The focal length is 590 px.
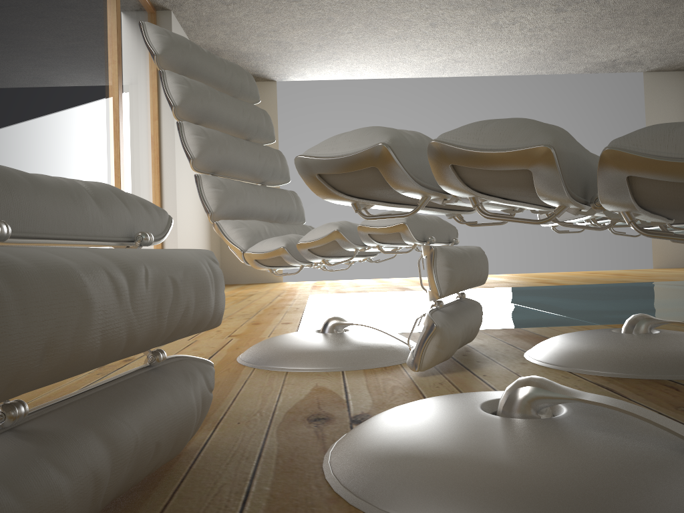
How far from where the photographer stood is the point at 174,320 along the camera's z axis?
2.26ft

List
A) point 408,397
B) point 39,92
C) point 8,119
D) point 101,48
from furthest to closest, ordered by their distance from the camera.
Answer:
point 101,48, point 39,92, point 8,119, point 408,397

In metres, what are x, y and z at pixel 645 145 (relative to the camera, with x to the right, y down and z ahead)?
(0.25, -0.08, 0.48)

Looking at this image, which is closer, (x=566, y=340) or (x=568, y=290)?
(x=566, y=340)

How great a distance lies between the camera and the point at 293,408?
43.8 inches

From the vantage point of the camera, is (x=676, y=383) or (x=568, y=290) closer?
(x=676, y=383)

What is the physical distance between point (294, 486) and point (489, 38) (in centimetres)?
599

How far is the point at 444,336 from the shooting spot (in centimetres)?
135

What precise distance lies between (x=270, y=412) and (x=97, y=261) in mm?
616

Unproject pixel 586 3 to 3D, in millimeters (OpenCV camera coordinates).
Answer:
(2165, -2085, 5252)

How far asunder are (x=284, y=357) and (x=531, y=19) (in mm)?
5070

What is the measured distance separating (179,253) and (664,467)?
621 millimetres

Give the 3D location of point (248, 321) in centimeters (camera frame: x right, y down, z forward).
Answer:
(-43, 38, 272)

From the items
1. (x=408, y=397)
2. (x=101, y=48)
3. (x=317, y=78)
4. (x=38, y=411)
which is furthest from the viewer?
(x=317, y=78)

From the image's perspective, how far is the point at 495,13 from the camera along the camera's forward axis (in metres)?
5.39

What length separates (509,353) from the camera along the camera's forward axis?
1.62 metres

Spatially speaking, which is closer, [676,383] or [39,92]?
[676,383]

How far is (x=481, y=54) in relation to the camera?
6500 millimetres

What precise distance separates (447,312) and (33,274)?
1159 mm

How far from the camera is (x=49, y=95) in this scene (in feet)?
9.95

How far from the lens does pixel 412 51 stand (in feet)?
20.8

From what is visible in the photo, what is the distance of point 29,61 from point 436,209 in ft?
8.67

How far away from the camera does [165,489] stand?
0.74m
